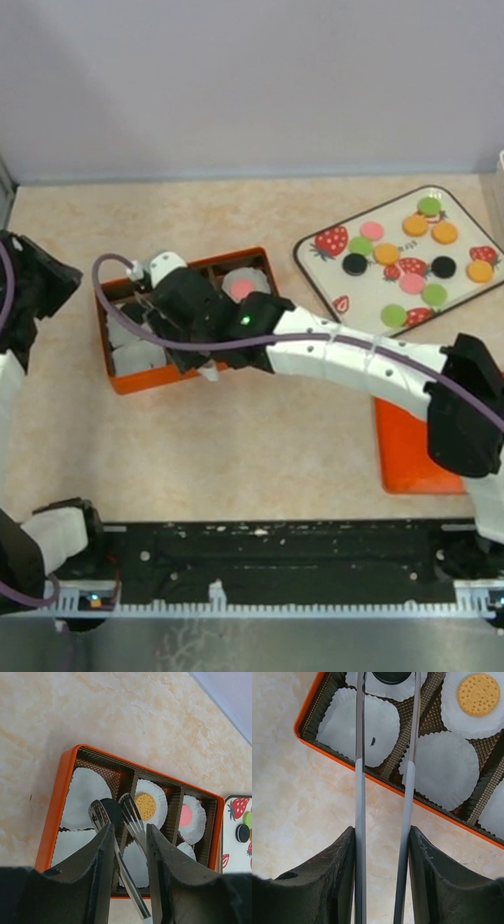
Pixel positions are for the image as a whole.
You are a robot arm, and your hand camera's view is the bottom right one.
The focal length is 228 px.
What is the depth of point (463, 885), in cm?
6.1
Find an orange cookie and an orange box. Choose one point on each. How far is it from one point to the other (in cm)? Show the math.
Orange cookie: at (479, 694), depth ≈ 26.2 cm
Orange box: at (482, 833), depth ≈ 25.5 cm
Difference in the image plane ≈ 16.0 cm
Depth difference = 26.2 - 25.5 = 0.7 cm
Distance = √(difference in the image plane² + depth difference²) = √(16.0² + 0.7²) = 16.0 cm
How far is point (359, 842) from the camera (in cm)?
13.2
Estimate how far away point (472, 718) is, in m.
0.269
